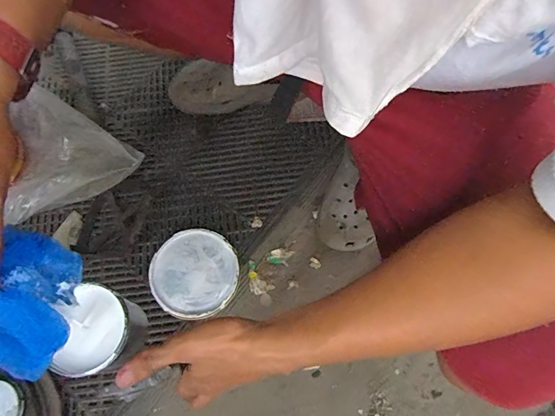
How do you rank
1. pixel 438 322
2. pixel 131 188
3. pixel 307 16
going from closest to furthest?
pixel 438 322 < pixel 307 16 < pixel 131 188

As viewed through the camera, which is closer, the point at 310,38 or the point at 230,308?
the point at 310,38

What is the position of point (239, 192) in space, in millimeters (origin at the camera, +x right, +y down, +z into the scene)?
(-71, -29, 713)

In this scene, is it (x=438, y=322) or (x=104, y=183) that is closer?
(x=438, y=322)

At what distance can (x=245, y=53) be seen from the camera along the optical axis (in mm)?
292

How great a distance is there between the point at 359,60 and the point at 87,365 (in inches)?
13.04

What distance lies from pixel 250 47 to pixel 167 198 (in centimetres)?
46.8

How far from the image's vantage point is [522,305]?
0.232 meters

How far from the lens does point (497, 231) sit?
248 millimetres

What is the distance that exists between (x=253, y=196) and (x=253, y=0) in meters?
0.471

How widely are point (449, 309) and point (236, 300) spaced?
0.438 meters

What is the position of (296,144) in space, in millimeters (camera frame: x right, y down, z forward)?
(36, -122, 737)

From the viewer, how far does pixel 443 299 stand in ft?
0.845

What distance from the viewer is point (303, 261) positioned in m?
0.684

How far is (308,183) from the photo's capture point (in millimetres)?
706

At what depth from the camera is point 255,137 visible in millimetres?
750

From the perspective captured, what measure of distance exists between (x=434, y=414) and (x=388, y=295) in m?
0.452

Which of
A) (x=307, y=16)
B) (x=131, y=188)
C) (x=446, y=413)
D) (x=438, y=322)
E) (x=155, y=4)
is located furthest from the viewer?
(x=131, y=188)

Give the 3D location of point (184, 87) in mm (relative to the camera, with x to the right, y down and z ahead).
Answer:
(-179, -229, 728)

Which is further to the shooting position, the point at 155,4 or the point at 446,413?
the point at 446,413

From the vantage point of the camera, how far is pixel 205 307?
0.625 metres

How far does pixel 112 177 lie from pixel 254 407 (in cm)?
45.5

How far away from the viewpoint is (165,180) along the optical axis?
718 mm
